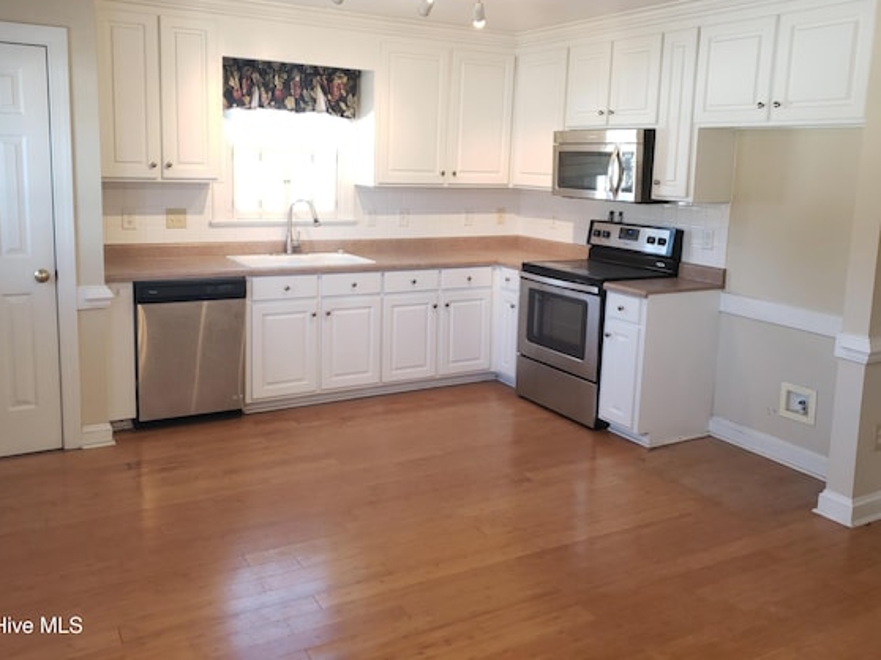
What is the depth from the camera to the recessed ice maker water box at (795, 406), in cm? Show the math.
Edges: (783, 383), (812, 424)
Actual span across the line of sight ≈ 26.2 cm
Span in the image = √((812 − 783)² + (424 − 383)²) = 50 px
Focal length ≈ 770 px
Distance = focal length × actual span / span in the image = 770 × 26.2 / 50 = 403.5 cm
